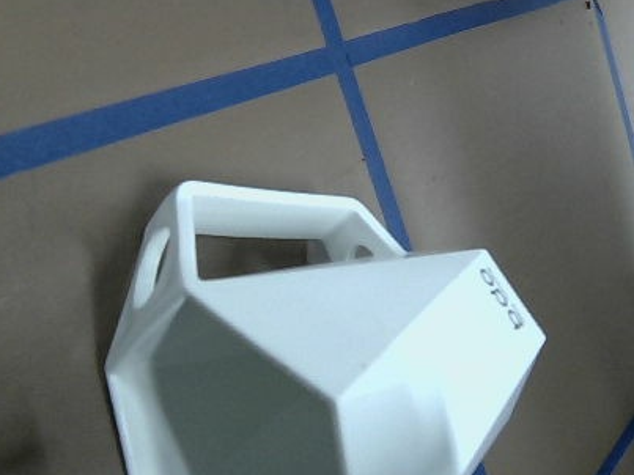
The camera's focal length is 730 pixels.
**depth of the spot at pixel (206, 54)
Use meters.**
0.221m

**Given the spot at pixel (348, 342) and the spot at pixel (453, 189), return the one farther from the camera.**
the spot at pixel (453, 189)

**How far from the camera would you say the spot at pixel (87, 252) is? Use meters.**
0.187m

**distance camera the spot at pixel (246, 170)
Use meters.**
0.228m

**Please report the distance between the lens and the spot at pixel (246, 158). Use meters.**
0.228m

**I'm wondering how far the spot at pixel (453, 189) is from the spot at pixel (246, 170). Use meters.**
0.111m

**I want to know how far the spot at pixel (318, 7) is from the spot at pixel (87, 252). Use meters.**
0.126m

